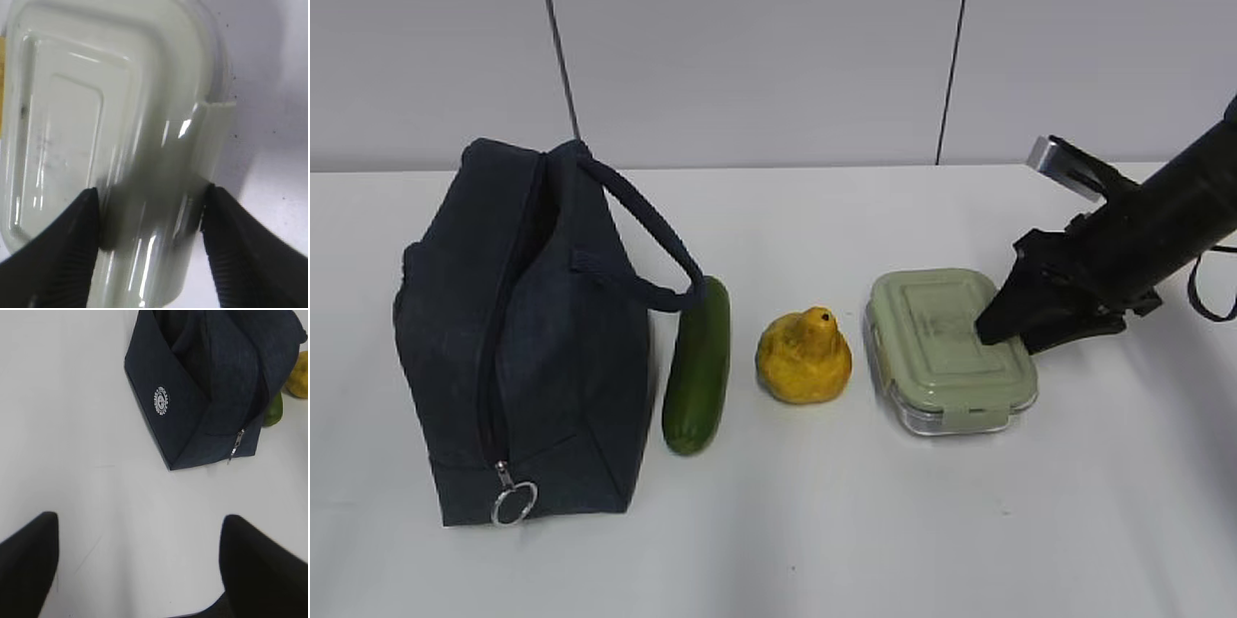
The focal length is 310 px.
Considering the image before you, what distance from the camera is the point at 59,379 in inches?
11.97

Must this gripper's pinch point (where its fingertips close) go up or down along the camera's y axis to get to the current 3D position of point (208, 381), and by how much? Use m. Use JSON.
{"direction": "up", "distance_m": 0.078}

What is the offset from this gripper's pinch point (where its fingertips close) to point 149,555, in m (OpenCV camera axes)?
(0.002, 0.036, 0.100)

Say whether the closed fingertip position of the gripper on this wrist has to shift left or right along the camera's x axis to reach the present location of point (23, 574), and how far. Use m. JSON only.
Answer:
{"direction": "left", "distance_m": 0.031}

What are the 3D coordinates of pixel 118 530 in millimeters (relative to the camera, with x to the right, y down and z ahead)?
(-25, 48, 229)

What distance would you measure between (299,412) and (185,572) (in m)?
0.190

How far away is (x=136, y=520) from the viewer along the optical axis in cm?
23.4

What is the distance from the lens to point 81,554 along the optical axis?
0.218 m

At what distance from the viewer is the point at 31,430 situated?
26.8 cm

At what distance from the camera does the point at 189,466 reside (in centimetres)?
25.3

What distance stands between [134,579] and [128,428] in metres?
0.126

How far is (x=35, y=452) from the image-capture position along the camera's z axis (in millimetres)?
257

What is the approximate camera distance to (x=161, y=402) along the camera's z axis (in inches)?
9.63

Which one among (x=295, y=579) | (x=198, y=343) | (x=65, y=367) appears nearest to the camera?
(x=295, y=579)

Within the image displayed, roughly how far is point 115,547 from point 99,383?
163mm

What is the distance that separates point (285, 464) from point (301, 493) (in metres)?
0.027

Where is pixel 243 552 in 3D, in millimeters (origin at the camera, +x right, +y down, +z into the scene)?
(28, 28, 102)

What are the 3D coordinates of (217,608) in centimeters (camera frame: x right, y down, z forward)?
(4.0, 9.1, 20.8)

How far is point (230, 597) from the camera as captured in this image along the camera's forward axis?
0.374 ft

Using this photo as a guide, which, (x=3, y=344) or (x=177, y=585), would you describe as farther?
(x=3, y=344)

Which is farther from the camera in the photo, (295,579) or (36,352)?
(36,352)

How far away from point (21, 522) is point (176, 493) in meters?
0.117

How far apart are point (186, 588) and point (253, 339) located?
16.6cm

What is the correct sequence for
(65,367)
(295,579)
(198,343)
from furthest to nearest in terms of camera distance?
(65,367) → (198,343) → (295,579)

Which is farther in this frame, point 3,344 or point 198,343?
point 3,344

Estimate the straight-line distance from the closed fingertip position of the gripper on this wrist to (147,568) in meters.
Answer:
0.105

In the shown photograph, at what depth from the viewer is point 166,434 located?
0.247 metres
